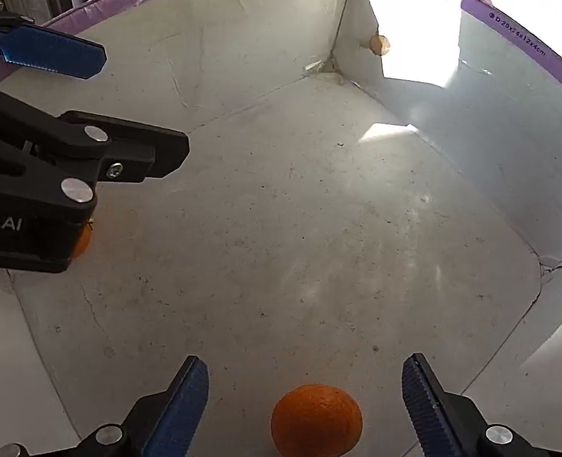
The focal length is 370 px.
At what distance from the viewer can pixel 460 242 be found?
0.21 meters

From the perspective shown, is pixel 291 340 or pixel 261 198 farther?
pixel 261 198

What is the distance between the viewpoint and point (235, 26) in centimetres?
20.0

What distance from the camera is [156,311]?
0.593 ft

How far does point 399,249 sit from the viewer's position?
0.676 feet

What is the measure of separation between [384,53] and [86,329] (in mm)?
262

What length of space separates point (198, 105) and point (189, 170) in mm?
46

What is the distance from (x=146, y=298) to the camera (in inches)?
7.26

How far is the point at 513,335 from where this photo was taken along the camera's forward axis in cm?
17.7

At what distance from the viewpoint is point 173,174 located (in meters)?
0.23

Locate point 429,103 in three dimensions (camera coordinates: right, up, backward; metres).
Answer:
(0.102, 0.090, -0.234)

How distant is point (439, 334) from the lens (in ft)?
0.59

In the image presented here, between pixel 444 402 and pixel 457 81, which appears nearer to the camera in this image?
pixel 444 402

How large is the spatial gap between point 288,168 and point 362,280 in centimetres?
8.4

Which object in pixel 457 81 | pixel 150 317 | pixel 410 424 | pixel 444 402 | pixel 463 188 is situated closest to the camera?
pixel 444 402

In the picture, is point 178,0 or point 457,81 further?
point 457,81

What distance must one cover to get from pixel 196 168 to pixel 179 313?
0.09 m

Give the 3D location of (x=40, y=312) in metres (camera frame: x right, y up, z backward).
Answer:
(-0.139, -0.043, -0.175)

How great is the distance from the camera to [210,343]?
0.17 meters

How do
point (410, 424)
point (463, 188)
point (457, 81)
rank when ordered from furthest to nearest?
point (463, 188)
point (457, 81)
point (410, 424)

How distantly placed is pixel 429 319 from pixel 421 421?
10.7 centimetres

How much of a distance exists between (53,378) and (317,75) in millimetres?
278

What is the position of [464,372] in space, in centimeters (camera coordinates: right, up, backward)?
(9.8, -7.6, -17.0)
